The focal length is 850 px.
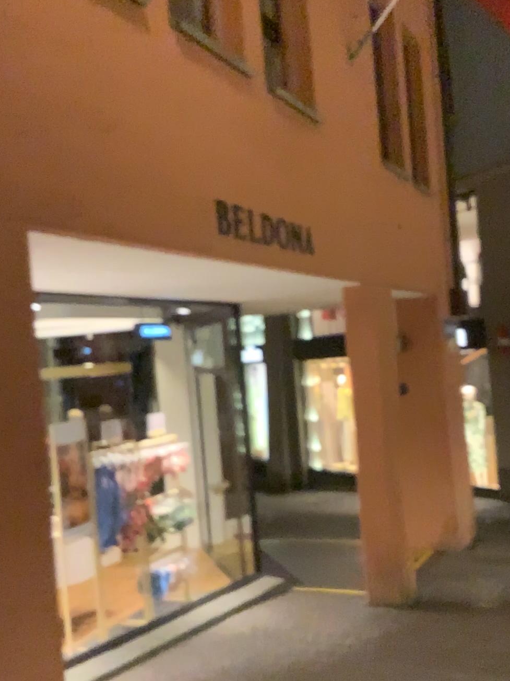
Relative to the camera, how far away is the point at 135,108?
3.44 metres

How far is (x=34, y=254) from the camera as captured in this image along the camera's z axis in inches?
114

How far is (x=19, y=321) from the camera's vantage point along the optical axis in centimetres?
266

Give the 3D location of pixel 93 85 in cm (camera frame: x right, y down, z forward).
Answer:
(-60, -94, 317)

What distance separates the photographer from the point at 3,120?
2703mm

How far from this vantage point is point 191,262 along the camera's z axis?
13.1 ft

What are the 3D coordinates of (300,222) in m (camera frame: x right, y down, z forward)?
(0.26, -0.67, 4.85)

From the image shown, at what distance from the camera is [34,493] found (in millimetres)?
2677

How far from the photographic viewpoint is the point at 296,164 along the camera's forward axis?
4.88 meters

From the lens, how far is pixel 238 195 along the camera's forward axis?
166 inches

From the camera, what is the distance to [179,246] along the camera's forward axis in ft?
12.2

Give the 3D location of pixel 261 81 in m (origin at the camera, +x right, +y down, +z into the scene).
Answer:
(0.04, -1.42, 4.69)
